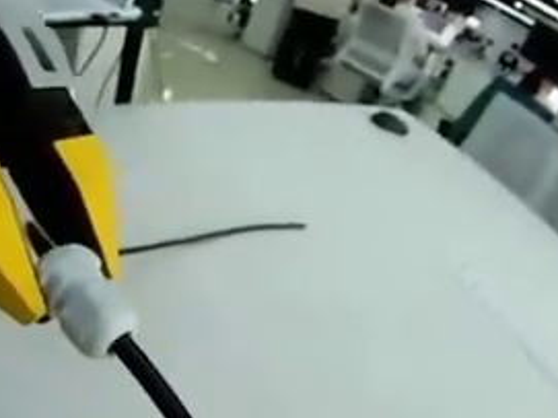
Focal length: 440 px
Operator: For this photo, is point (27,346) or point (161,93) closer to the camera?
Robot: Looks like point (27,346).
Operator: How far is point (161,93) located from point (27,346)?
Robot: roughly 2700 mm
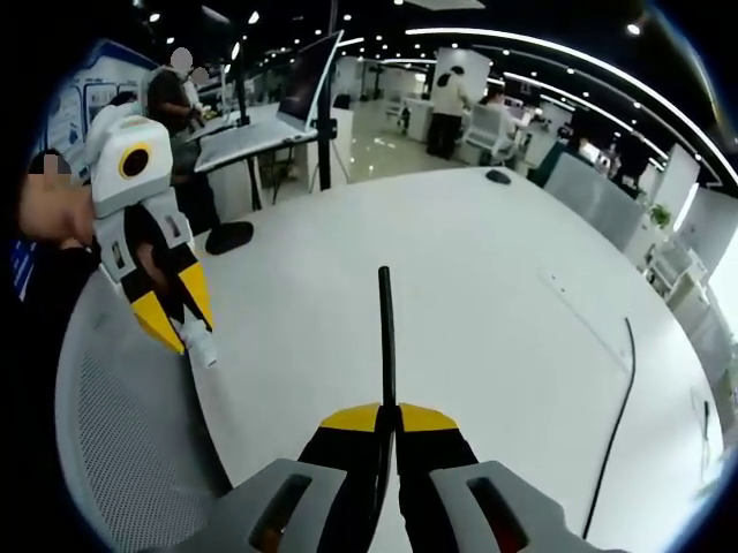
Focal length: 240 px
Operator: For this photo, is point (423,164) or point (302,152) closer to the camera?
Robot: Looks like point (302,152).
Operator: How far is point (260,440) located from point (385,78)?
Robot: roughly 6005 mm
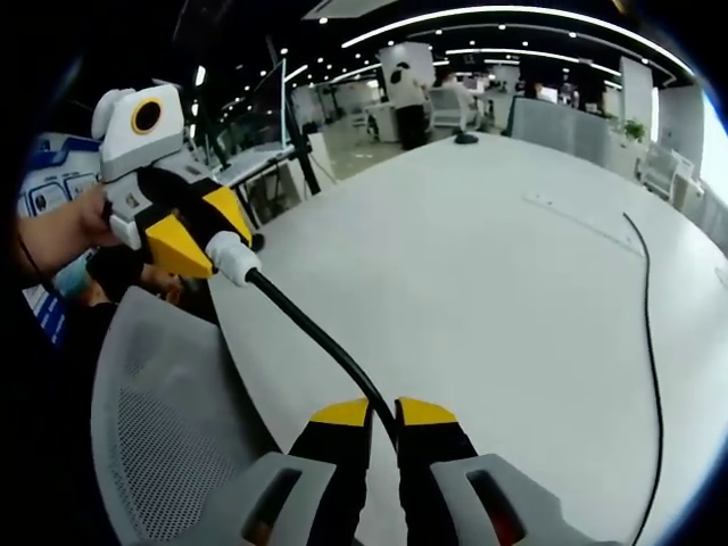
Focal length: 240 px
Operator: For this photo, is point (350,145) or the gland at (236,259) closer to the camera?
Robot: Looks like the gland at (236,259).
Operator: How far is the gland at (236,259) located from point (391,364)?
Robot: roughly 184 mm
